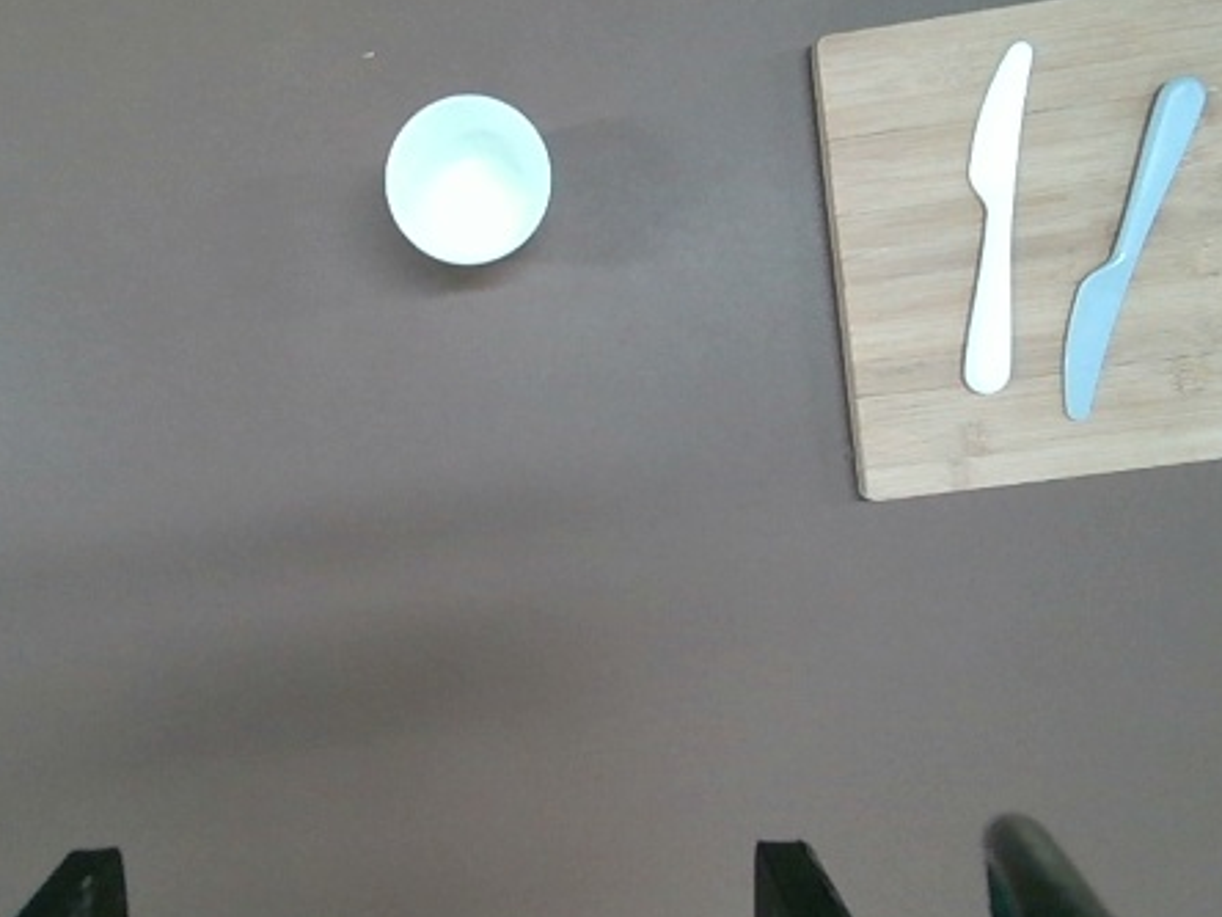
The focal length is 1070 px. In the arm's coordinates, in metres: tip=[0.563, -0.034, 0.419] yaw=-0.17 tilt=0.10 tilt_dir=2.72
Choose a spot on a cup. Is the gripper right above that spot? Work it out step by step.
Cup: at (469, 166)
Where the gripper would land: (555, 510)
Offset right in the picture ≈ -0.039 m
Offset up in the picture ≈ 0.177 m
Picture right, in the arm's axes = (cos(yaw), sin(yaw)) = (cos(-0.17), sin(-0.17)) = (0.986, -0.169)
Picture up, in the arm's axes = (-sin(yaw), cos(yaw)) = (0.169, 0.986)
Move = offset right * picture right + offset up * picture up = -0.039 * (0.986, -0.169) + 0.177 * (0.169, 0.986) = (-0.009, 0.181) m
Goal = tip + move = (0.563, -0.034) + (-0.009, 0.181) = (0.554, 0.147) m
Length of the move = sqrt((-0.009)^2 + 0.181^2) = 0.181 m
Lined up (within 0.02 m)? 0.181 >= 0.02, so no
